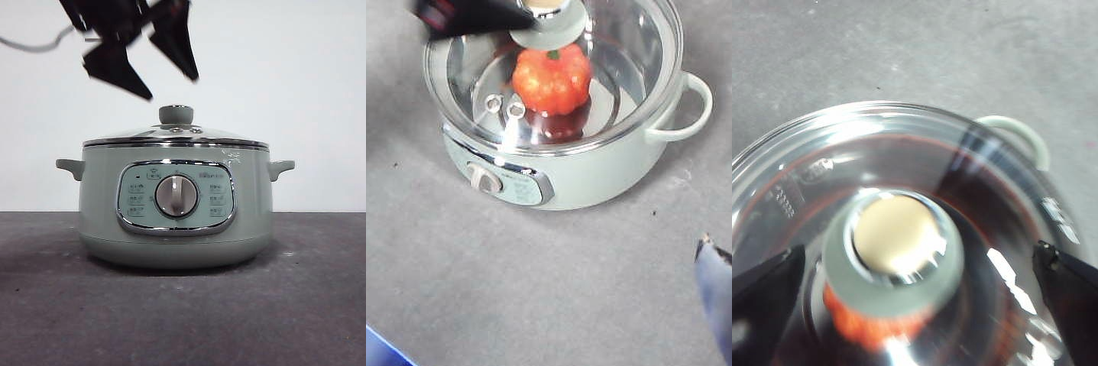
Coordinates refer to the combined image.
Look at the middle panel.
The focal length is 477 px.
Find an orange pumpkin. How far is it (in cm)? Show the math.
Location: (553, 80)
Edge pixels: (513, 85), (591, 76)
Size in the image = √((591 − 513)² + (85 − 76)²) = 79 px
Physical size ≈ 8.0 cm
Depth = focal length × physical size ÷ size in the image = 477 × 8.0 ÷ 79 = 48.3 cm
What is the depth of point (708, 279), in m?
0.12
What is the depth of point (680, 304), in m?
0.45
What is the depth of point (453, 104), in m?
0.45
